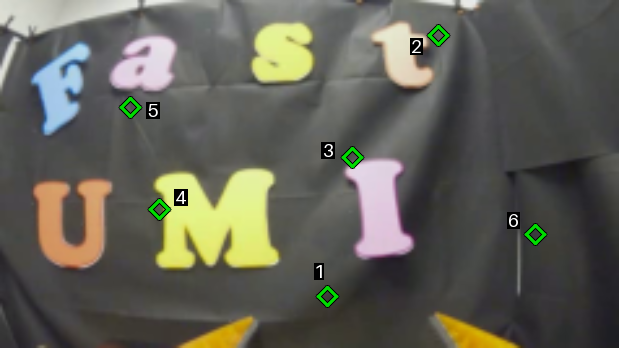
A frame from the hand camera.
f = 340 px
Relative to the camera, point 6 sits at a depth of 79.7 cm.
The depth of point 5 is 93.6 cm.
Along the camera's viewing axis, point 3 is 94.9 cm out.
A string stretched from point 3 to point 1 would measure 45.4 cm.
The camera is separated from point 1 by 86.0 cm.
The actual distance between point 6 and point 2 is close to 82.8 cm.
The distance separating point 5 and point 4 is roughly 38.7 cm.
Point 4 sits 88.6 cm from the camera.
